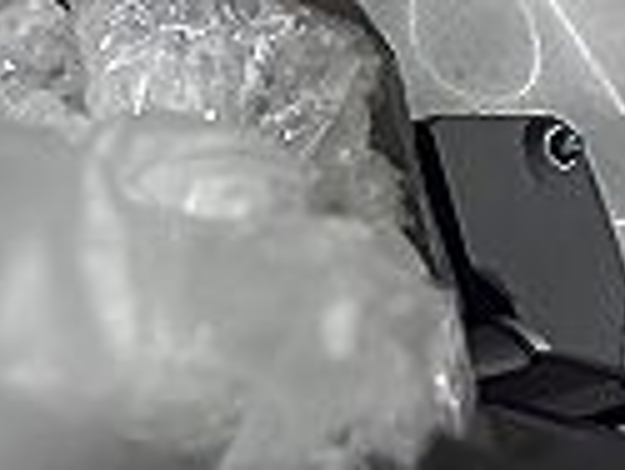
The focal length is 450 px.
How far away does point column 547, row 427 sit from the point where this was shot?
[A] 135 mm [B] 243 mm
[B] 243 mm
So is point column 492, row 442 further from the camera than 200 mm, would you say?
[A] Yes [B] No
[A] Yes
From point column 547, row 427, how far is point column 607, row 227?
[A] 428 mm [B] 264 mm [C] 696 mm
[A] 428 mm
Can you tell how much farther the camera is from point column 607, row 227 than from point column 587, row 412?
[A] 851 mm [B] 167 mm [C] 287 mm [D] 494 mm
[C] 287 mm
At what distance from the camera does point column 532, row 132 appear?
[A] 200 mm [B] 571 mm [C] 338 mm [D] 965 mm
[B] 571 mm
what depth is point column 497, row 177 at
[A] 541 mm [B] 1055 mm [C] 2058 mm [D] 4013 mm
[A] 541 mm
